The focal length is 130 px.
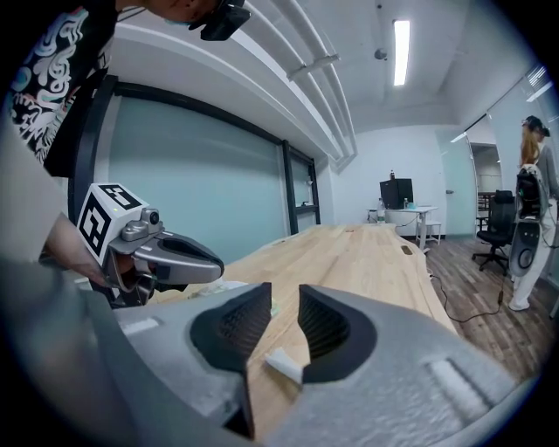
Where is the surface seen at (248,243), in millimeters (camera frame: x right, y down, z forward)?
(-295, 203, 1147)

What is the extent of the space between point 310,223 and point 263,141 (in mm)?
1466

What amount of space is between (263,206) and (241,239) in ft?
1.34

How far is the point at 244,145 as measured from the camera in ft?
3.66

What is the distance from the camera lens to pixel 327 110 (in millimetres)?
1190

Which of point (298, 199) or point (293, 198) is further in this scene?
point (298, 199)

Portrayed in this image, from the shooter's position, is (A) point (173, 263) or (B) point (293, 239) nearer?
(A) point (173, 263)

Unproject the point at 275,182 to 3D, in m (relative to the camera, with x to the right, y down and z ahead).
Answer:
(-0.070, -0.436, 1.473)

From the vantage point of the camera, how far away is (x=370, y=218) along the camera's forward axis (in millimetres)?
2434

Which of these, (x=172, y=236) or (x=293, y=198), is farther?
(x=293, y=198)

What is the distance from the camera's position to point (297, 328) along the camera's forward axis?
20.5cm

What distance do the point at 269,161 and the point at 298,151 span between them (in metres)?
0.63

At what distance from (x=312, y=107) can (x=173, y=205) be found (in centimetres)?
178.9

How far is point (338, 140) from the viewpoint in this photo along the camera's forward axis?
1.94 metres

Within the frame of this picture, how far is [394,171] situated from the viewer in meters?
2.24

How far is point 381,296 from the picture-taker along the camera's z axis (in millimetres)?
241

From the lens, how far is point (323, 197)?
223.9 cm

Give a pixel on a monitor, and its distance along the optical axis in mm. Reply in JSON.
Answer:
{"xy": [398, 195], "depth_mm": 1661}

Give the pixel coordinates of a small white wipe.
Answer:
(285,365)
